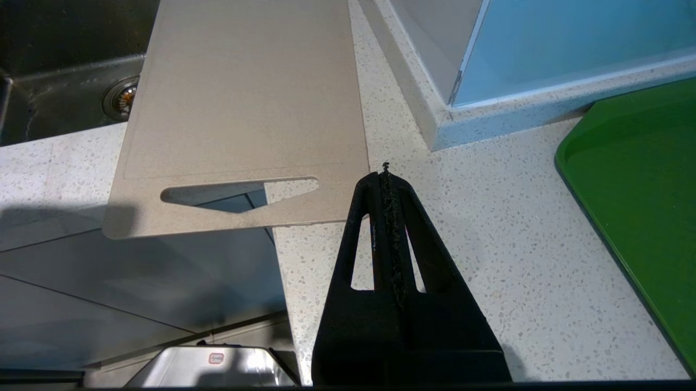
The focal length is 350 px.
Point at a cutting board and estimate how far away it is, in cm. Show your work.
Pixel: (247, 113)
Edge pixels: (129, 120), (360, 102)
Apparent span = √((360 - 129)² + (120 - 102)²) = 232 px
Physical span ≈ 24.5 cm
Distance from the camera = focal length × physical span / apparent span = 350 × 24.5 / 232 = 37.0 cm
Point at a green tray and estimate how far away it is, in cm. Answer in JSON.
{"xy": [627, 151], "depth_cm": 35.1}
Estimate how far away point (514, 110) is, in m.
0.324
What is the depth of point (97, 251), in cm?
40.3
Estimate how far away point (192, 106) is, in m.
0.378
